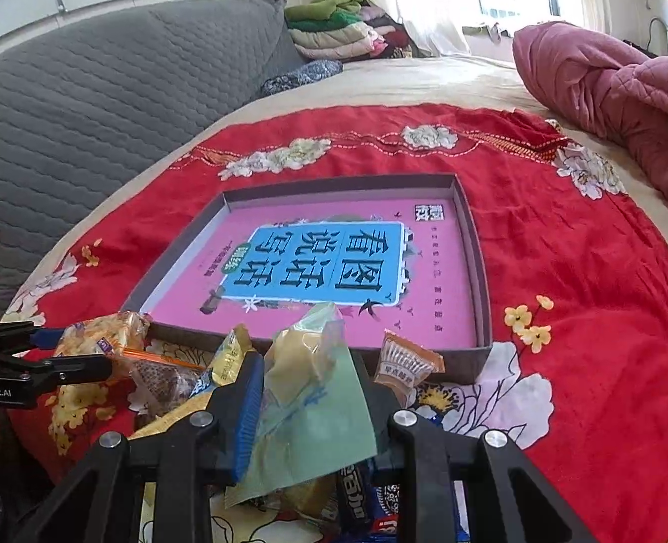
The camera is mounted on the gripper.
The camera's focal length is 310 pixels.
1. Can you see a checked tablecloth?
nope
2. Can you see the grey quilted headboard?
yep
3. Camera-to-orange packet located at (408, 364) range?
The camera is 0.145 metres from the orange packet located at (408, 364).
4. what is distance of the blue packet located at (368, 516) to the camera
The blue packet located at (368, 516) sits about 0.098 metres away.
